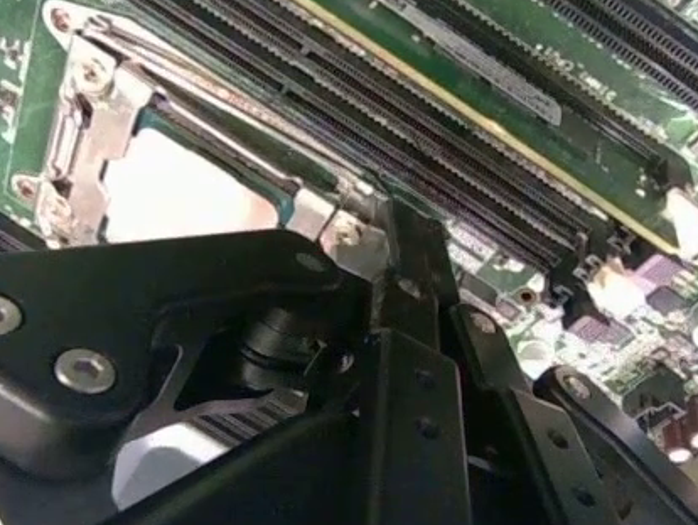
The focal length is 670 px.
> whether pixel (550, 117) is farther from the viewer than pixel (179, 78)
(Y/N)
N
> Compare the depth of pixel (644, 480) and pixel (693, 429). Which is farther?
pixel (693, 429)
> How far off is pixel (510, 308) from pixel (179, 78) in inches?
3.8
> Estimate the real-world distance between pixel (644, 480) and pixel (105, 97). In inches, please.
5.4
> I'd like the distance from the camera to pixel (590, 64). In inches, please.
5.0
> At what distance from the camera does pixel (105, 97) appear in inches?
6.2
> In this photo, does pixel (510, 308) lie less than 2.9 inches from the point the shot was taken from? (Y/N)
N
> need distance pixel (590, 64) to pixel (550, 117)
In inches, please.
0.5
